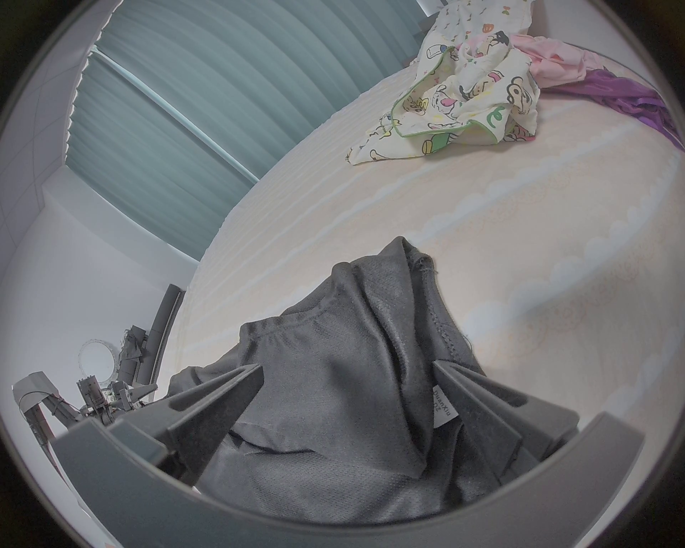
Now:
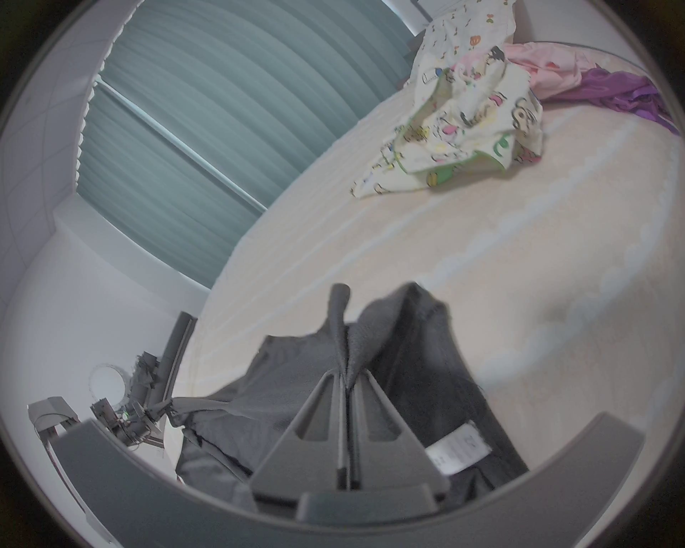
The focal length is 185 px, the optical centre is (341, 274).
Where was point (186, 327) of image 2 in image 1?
[175, 300]
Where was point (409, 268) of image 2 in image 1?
[398, 227]
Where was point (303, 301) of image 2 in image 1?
[292, 261]
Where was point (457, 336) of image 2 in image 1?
[441, 287]
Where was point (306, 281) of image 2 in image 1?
[296, 243]
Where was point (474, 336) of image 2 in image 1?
[459, 288]
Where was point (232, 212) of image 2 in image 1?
[225, 183]
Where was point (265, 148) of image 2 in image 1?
[262, 118]
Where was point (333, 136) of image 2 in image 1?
[333, 109]
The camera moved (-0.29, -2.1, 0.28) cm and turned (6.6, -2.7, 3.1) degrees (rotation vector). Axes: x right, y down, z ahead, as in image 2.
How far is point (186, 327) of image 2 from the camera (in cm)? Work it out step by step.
Match in image 1: (175, 300)
Lens distortion: too large to triangulate
Estimated depth ≈ 176.7 cm
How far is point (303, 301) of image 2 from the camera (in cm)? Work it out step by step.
Match in image 1: (292, 261)
Lens distortion: small
Without the rotation = (292, 261) rotated by (-6.6, 2.7, -3.1) degrees = (301, 285)
Shift in y = 285 − 301 = -16 px
Pixels from centre = 285 − 274 = 11 px
Depth = (focal length × move down − pixels from centre × move ahead) / shift = (185 × (-2.1) − 11 × 0.28) / (-16) = (-388.5 − 3.08) / (-16) = -391.58 / (-16) = 24.5 cm
